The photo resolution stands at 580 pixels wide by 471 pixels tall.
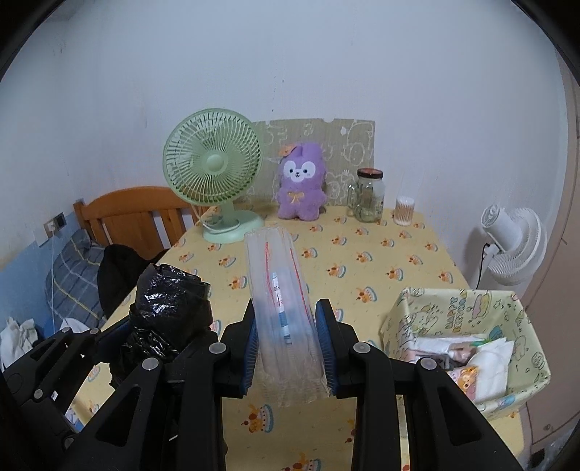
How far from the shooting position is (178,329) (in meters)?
0.10

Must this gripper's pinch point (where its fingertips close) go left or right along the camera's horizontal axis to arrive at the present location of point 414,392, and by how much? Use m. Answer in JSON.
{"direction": "right", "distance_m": 0.044}

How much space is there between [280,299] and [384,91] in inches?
26.30

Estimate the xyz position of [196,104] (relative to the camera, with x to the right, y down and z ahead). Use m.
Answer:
(-0.297, -0.471, 0.568)

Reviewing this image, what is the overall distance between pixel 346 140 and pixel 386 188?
196mm

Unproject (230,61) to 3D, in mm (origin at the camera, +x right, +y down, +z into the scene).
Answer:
(-176, -574, 482)

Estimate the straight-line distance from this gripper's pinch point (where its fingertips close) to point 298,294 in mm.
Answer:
28

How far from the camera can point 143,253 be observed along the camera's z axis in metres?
0.92

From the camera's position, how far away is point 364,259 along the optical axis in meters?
0.44

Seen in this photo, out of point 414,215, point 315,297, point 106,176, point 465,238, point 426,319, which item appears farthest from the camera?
point 106,176

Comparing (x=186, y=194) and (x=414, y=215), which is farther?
(x=414, y=215)

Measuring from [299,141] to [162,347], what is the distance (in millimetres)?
640

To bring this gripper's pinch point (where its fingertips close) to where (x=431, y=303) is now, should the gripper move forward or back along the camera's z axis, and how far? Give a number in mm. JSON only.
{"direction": "forward", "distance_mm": 92}

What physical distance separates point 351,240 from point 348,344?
457 mm

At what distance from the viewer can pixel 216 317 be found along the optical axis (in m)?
0.34

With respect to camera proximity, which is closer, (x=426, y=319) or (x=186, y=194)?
(x=426, y=319)

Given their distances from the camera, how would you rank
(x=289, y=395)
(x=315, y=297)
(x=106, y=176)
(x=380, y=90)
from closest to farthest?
(x=289, y=395) → (x=315, y=297) → (x=380, y=90) → (x=106, y=176)

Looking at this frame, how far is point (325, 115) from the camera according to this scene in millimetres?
555

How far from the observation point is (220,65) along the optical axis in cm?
49.0

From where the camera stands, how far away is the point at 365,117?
0.54m

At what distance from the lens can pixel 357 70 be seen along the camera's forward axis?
1.504 ft

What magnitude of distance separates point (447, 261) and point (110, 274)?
3.533ft

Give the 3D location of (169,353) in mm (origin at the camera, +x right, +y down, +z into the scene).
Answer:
(-64, 55, 98)

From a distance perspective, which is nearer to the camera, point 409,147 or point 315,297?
point 315,297

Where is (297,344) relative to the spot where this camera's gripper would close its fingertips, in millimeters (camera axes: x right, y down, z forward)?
(3, 4, -39)

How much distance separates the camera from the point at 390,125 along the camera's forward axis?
0.53m

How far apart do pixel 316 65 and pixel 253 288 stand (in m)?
0.66
